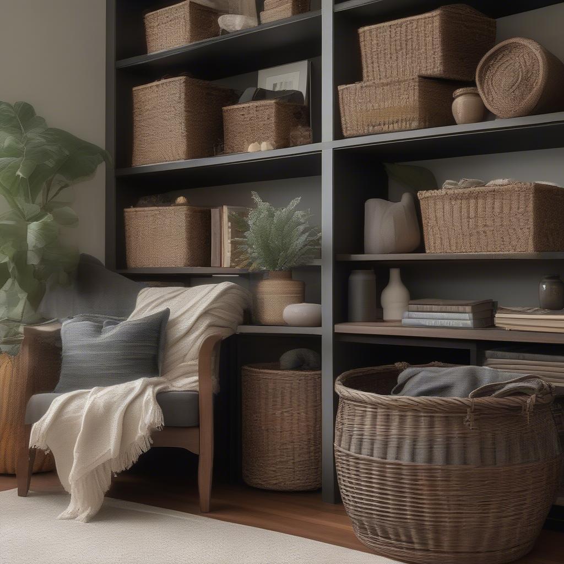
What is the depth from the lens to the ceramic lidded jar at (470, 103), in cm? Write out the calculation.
Edges: (468, 87), (468, 123)
True span parallel to the image plane ≈ 12.9 cm
Span in the image = 123 - 87 = 36 px
Focal length ≈ 720 px
Depth = focal length × true span / span in the image = 720 × 12.9 / 36 = 258.0 cm
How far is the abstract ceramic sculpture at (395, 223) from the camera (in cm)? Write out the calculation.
Edges: (406, 192), (406, 253)
True span parallel to the image plane ≈ 23.8 cm
Span in the image = 253 - 192 = 61 px
Depth = focal length × true span / span in the image = 720 × 23.8 / 61 = 280.9 cm
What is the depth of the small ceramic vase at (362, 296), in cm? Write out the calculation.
Edges: (362, 270), (362, 322)
True span parallel to the image plane ≈ 20.3 cm
Span in the image = 322 - 270 = 52 px
Depth = focal length × true span / span in the image = 720 × 20.3 / 52 = 281.1 cm
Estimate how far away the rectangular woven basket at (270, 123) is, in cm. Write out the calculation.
Edges: (222, 129), (307, 120)
True span parallel to the image plane ≈ 36.8 cm
Span in the image = √((307 - 222)² + (129 - 120)²) = 85 px
Depth = focal length × true span / span in the image = 720 × 36.8 / 85 = 311.7 cm
